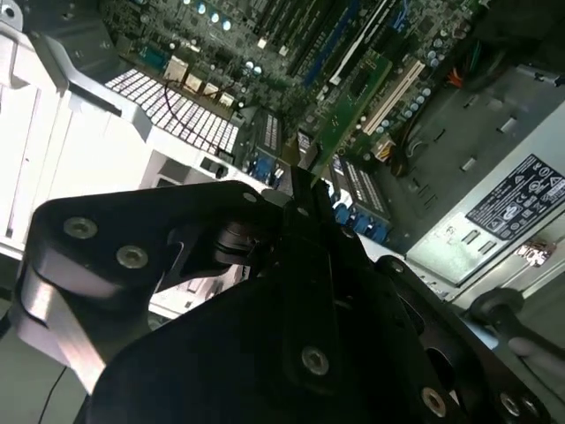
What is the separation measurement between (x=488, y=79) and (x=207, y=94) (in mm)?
257

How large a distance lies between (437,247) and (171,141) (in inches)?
8.92

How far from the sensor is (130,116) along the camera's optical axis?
0.807ft

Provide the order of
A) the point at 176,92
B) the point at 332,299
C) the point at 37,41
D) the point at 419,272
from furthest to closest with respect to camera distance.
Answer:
1. the point at 176,92
2. the point at 419,272
3. the point at 37,41
4. the point at 332,299

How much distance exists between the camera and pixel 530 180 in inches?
10.13

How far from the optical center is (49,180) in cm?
45.1

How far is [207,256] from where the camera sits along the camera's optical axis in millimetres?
105

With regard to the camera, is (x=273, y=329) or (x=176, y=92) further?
(x=176, y=92)

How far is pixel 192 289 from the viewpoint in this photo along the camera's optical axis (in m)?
0.53

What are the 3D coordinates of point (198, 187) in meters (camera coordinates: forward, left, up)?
(0.104, 0.025, 0.007)

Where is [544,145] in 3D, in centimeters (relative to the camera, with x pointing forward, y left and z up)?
(24.3, -18.5, 4.6)

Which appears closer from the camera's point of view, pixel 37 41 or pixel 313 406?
pixel 313 406

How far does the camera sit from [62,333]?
7.0cm

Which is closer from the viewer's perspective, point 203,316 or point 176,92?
point 203,316

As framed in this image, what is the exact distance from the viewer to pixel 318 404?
62mm

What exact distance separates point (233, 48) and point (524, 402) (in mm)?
351

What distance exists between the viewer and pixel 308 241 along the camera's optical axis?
0.327 feet

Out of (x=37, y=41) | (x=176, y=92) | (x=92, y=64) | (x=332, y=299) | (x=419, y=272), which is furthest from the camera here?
(x=176, y=92)

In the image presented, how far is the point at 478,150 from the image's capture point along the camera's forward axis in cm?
27.7

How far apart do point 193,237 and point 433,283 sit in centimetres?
27.3

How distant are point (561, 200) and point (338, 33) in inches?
9.40

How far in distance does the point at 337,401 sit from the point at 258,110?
1.124ft

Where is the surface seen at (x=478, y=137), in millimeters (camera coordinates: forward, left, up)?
(284, -162, 59)
